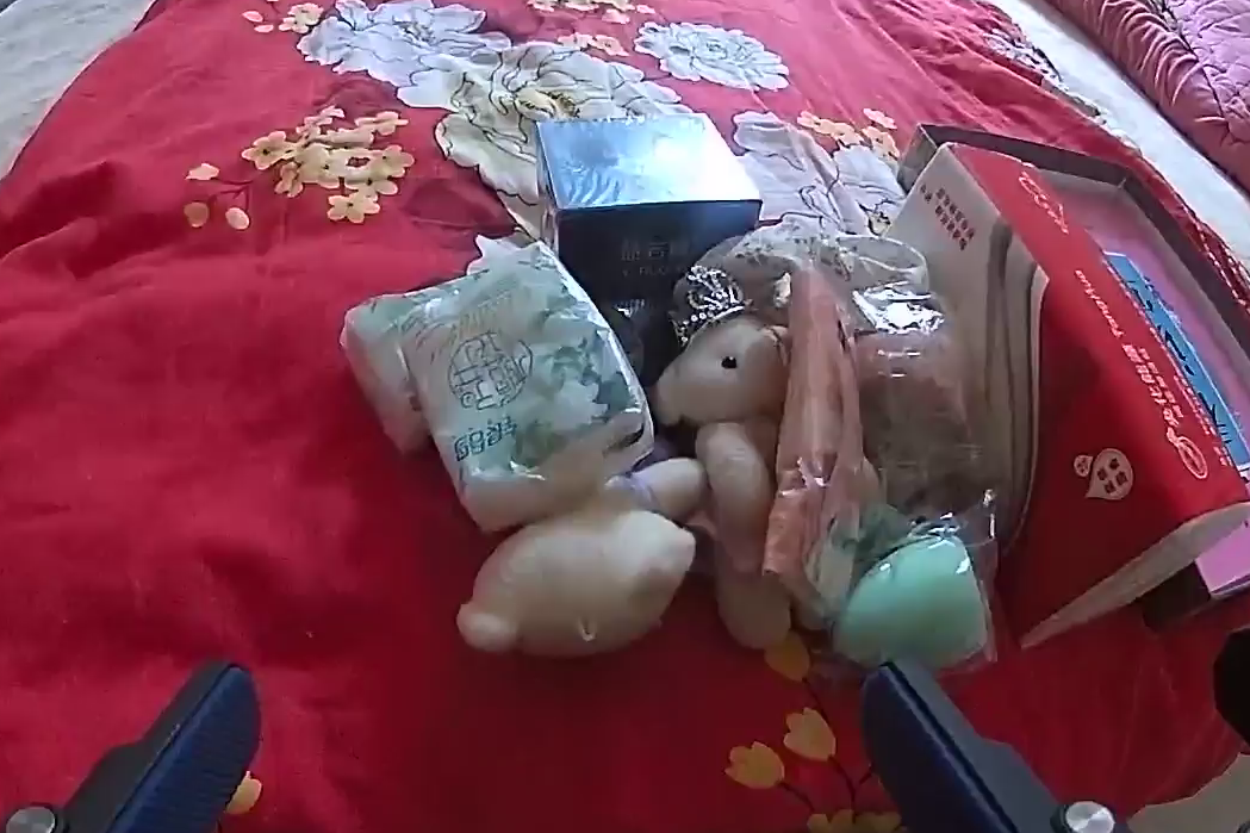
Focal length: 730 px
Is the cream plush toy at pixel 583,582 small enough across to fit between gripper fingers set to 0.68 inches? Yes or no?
No.

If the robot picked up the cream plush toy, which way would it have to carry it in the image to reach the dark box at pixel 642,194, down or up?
up

